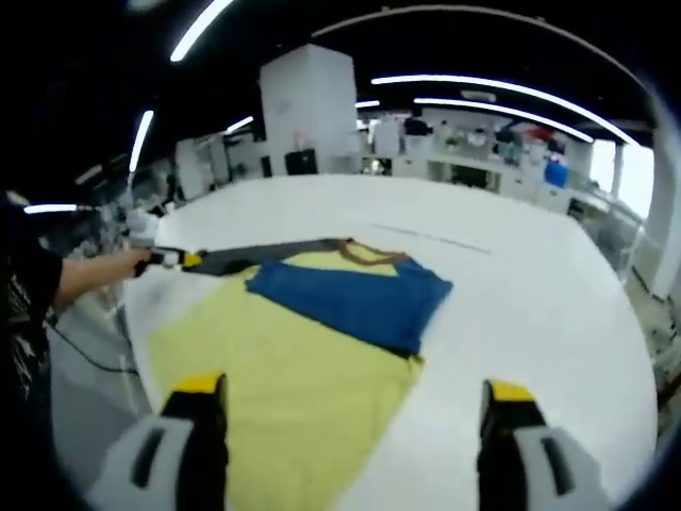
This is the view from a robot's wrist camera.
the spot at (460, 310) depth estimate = 283 millimeters
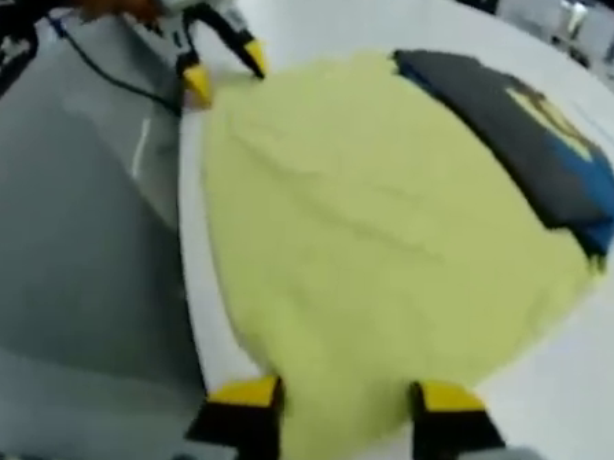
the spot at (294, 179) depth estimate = 192 millimeters
